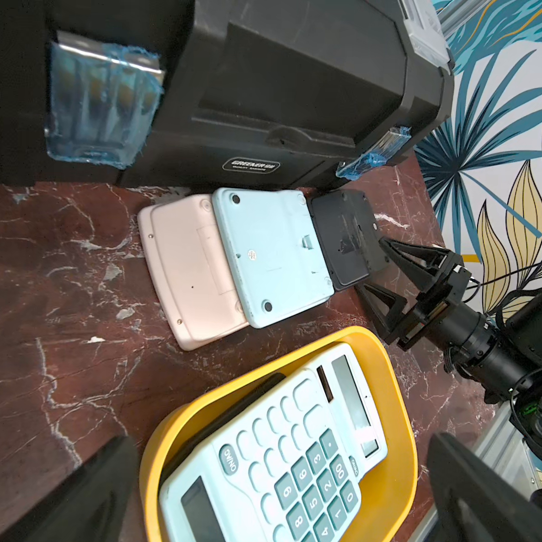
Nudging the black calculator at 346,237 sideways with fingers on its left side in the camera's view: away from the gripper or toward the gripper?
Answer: away from the gripper
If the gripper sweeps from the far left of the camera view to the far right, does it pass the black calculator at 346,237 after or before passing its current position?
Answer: after
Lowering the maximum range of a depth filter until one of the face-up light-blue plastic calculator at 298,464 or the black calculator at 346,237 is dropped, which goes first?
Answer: the black calculator
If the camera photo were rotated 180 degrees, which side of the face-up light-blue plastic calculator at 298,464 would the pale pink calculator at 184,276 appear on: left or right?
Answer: right
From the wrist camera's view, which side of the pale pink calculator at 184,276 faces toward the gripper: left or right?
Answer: right
